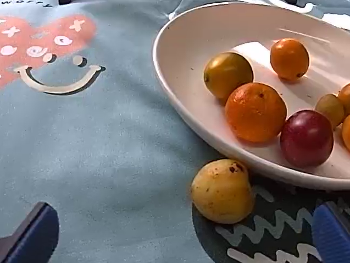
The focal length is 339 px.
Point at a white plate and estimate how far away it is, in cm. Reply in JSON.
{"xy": [184, 69], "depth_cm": 29.7}
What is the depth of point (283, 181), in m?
0.204
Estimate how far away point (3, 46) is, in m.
0.299
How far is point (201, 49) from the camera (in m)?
0.327
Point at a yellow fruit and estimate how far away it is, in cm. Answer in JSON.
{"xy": [220, 190], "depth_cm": 18.6}
